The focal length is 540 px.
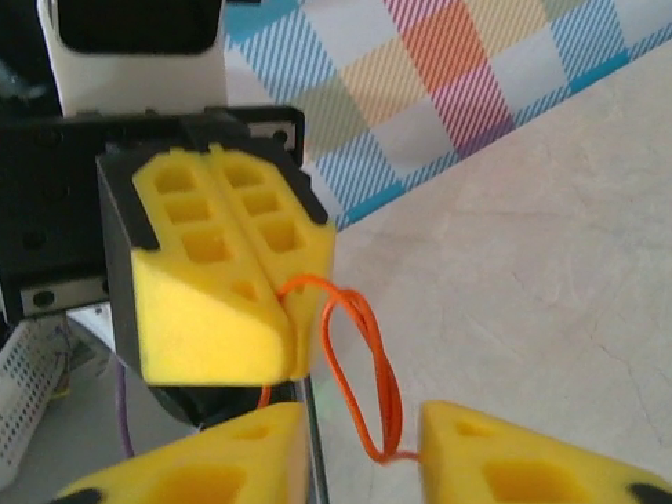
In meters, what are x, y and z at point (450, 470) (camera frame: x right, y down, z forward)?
(0.014, 0.027, 0.069)

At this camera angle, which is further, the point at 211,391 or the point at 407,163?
the point at 407,163

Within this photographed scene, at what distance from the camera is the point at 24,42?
0.627 ft

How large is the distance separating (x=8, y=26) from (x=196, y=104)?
7.5cm

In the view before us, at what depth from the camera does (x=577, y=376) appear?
0.377m

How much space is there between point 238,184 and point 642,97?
582 mm

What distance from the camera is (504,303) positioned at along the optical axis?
46.3 cm

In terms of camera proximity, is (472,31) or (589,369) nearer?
(589,369)

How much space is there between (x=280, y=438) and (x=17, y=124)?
0.112 metres

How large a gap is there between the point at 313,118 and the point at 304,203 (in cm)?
56.4

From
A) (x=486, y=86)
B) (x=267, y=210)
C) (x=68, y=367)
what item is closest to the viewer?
(x=267, y=210)

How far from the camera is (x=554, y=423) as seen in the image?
14.22 inches

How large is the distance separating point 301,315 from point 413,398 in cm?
34.7

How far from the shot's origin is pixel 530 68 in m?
0.689

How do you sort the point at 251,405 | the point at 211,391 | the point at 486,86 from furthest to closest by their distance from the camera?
the point at 486,86 → the point at 251,405 → the point at 211,391

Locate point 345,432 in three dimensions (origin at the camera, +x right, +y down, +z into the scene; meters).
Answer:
(0.008, 0.147, 0.449)

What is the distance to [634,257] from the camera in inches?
16.74

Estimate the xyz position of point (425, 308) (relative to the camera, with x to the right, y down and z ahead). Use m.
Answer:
(0.084, 0.053, 0.509)

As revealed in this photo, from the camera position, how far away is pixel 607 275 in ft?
1.398

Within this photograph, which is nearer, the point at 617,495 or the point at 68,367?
the point at 617,495

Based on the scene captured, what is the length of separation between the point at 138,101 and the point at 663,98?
574mm

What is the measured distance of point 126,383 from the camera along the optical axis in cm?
68.8

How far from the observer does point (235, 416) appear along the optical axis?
0.434 m
